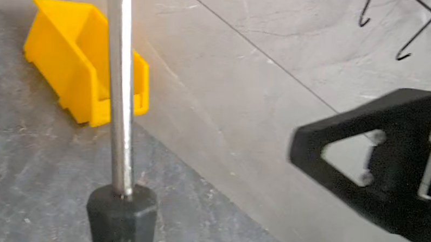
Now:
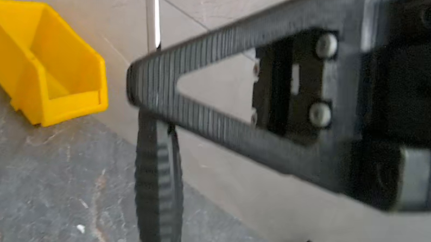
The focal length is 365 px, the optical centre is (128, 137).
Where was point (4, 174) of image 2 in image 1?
[55, 171]
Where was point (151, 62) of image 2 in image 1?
moved
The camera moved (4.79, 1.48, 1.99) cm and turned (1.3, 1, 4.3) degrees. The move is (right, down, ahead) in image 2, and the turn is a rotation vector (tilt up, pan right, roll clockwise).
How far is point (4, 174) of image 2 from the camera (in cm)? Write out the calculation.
In image 1: (55, 171)
Lens distortion: small
Corrected for the turn = (55, 171) rotated by (-1.3, -1, -4.3) degrees = (51, 185)
Disparity in x = 51 - 4 = 47 px
Pixels from centre = 51 - 128 = -77 px
Depth = (focal length * move right - pixels from centre * move ahead) / disparity = (365 * 4.79 - (-77) * 1.99) / 47 = (1748.35 - (-153.23)) / 47 = 1901.58 / 47 = 40.5 cm
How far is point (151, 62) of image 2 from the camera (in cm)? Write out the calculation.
In image 1: it moved, so can't triangulate
Depth: about 12.0 cm
